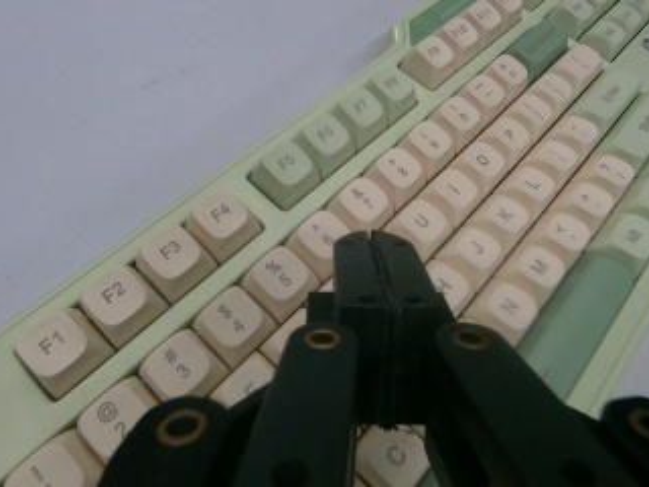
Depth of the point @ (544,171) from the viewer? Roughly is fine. 16 centimetres.
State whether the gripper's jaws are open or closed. Closed
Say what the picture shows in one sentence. A black robotic gripper is held over a keyboard with cream and green keys on a pale surface.
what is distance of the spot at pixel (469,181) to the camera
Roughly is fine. 16 centimetres.
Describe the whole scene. A light green keyboard with cream and green keycaps lies diagonally across a plain pale bluish-grey surface. A black gripper with brass-coloured rings at its joints reaches in from the bottom of the view, covering some of the keys. The function keys and number row run up from the lower left, with a darker green space bar on the right.
